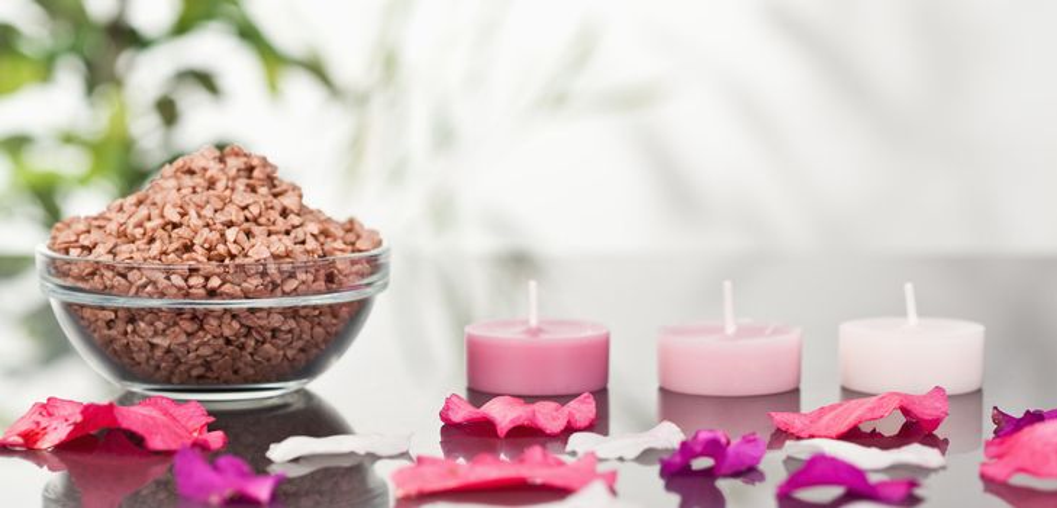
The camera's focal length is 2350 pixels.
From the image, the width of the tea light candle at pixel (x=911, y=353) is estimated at 3.9 centimeters.
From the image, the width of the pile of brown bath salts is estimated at 8.2 centimeters.
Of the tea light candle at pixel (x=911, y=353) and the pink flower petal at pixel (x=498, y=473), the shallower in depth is the pink flower petal.
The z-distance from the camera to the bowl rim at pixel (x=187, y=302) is 60.2 centimeters.
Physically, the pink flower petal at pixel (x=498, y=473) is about 5.0 centimeters in length.
